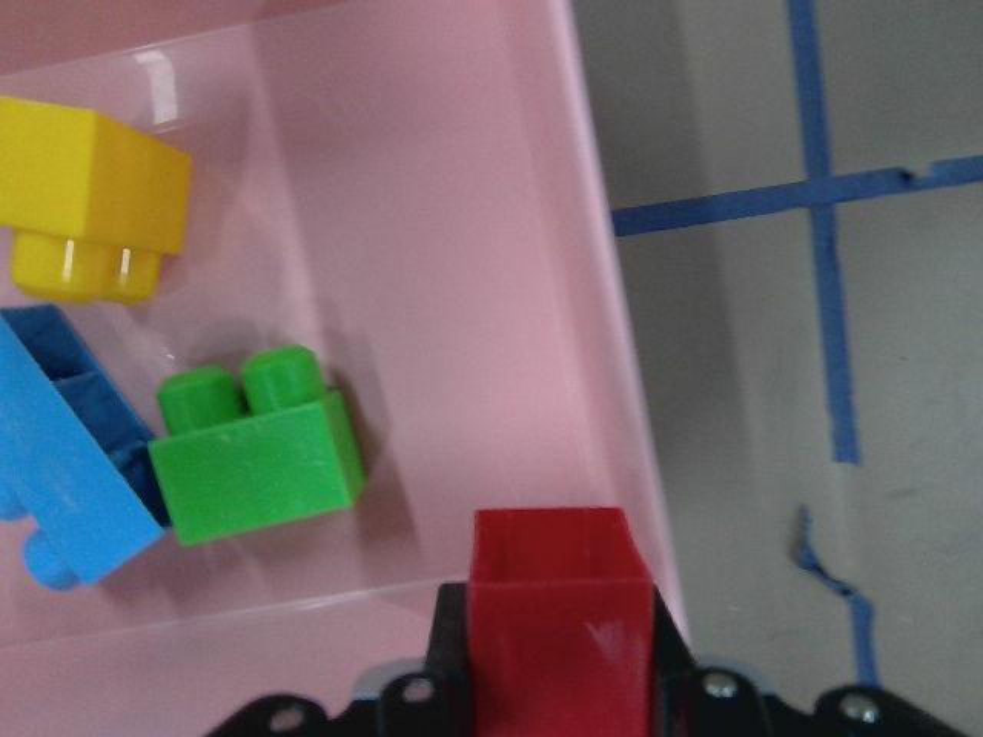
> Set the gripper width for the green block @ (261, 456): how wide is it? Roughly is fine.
68 mm.
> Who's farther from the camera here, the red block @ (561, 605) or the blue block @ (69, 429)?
The blue block.
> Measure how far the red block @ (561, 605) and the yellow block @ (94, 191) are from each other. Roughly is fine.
191 mm.
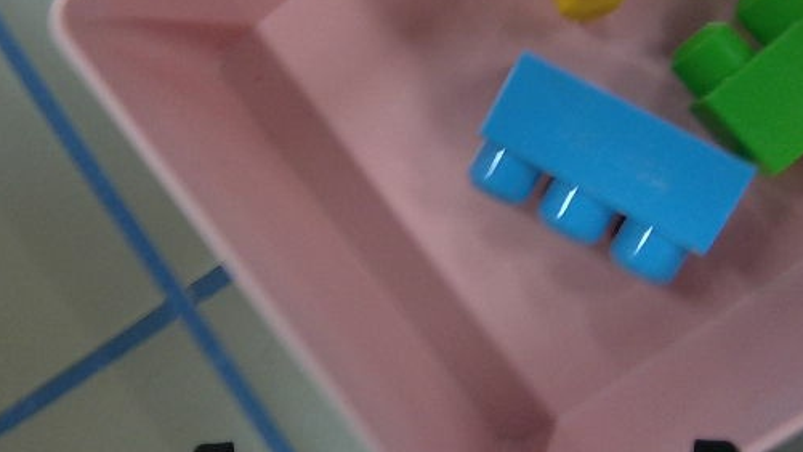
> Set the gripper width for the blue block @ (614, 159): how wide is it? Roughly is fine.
55 mm.
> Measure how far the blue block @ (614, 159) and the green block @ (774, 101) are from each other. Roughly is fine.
61 mm.
